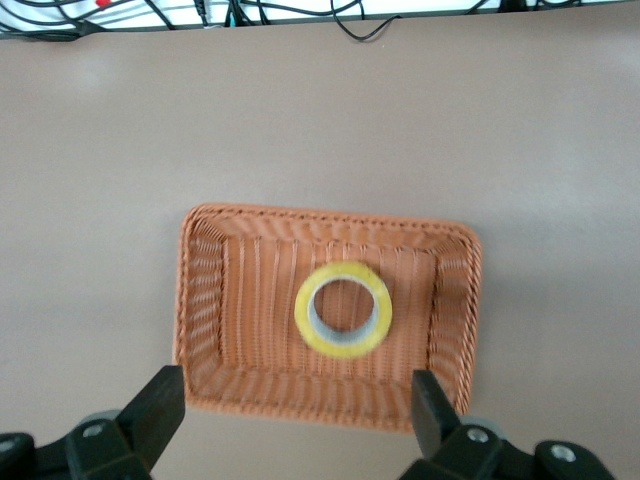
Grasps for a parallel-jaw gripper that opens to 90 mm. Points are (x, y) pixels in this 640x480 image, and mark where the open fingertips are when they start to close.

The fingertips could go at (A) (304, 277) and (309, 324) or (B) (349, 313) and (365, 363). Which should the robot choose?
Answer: B

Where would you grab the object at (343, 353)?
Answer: [[290, 305], [323, 305]]

